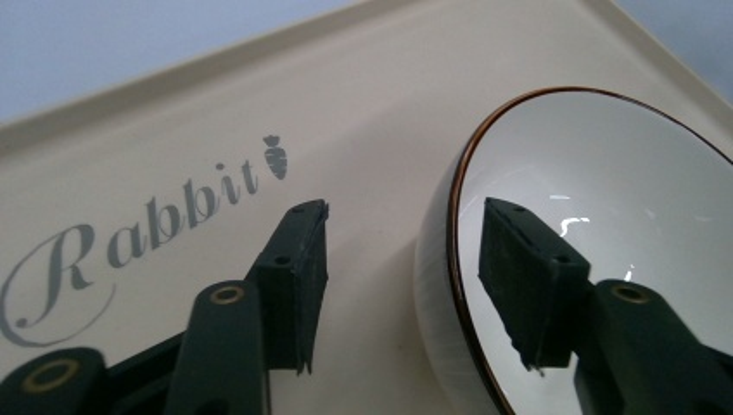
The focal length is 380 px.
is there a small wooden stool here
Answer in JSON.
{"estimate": false}
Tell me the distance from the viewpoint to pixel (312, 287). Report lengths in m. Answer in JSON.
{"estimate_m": 0.08}
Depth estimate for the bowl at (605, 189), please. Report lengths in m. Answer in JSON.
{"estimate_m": 0.14}
